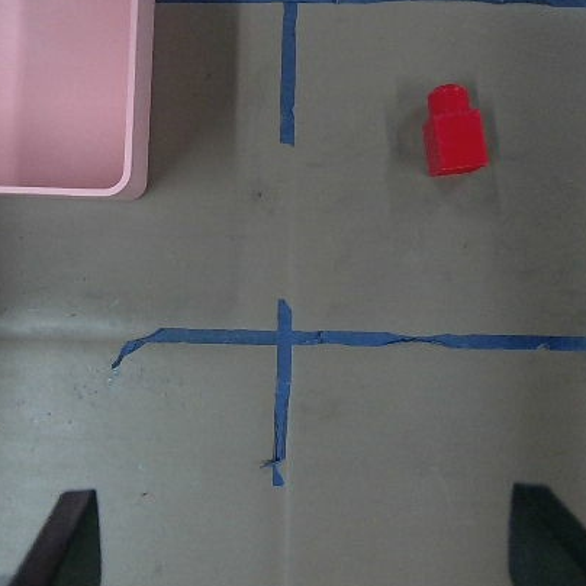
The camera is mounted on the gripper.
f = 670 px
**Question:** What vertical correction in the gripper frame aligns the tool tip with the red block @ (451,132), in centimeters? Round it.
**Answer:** 11 cm up

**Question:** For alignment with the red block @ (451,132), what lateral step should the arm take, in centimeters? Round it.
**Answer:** 12 cm right

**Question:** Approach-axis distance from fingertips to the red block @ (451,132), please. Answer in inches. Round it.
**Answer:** 11 in

